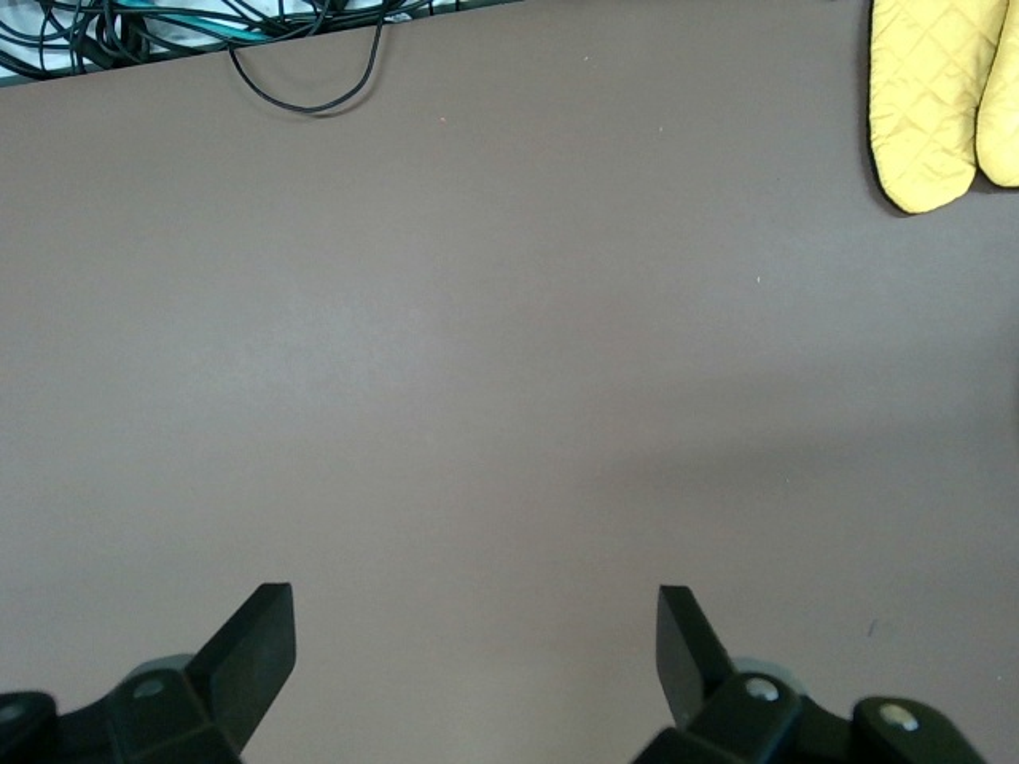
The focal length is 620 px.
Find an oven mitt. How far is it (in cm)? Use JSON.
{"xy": [932, 46], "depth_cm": 59.4}
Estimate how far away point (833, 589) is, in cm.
63.2
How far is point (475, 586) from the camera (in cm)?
64.0
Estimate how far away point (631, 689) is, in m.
0.641
